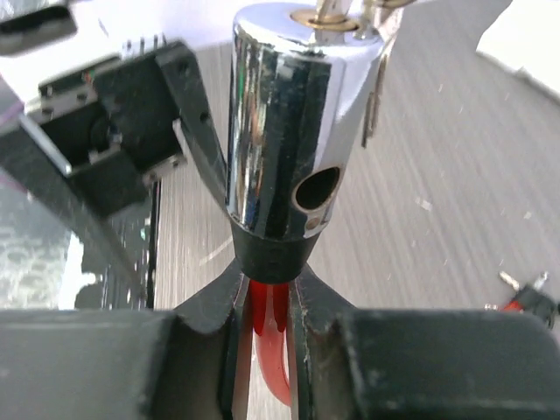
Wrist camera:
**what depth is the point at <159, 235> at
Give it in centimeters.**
49.9cm

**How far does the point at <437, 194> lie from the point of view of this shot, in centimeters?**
46.1cm

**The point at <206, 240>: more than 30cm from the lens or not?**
yes

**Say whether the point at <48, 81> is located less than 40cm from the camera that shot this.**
yes

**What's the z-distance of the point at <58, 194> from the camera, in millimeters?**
194mm

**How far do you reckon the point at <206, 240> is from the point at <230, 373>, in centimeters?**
42.9cm

